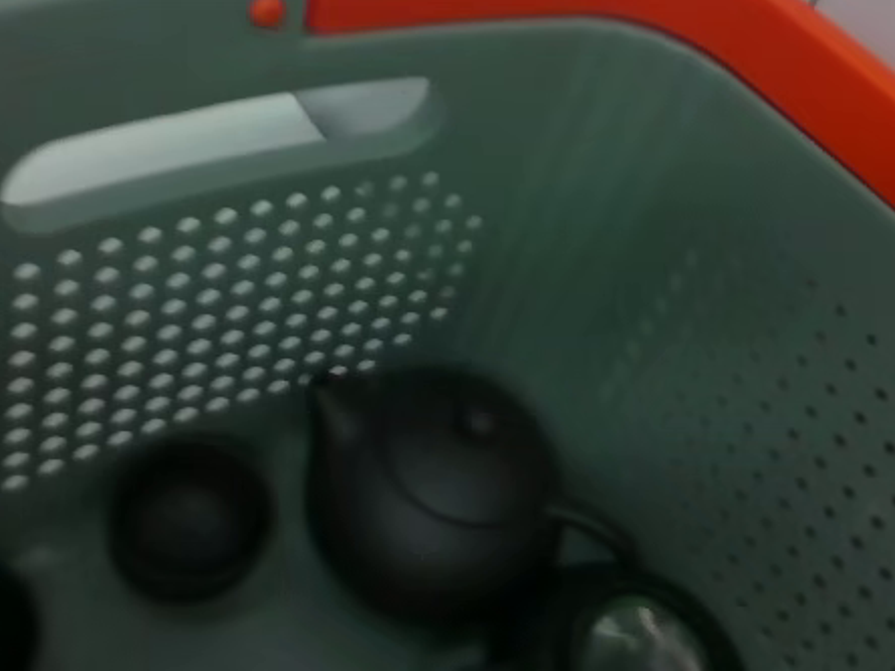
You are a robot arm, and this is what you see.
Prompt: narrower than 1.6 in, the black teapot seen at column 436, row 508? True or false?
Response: false

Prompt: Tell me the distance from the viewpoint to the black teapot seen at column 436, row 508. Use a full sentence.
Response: The z-distance from the camera to the black teapot seen at column 436, row 508 is 13.4 in.

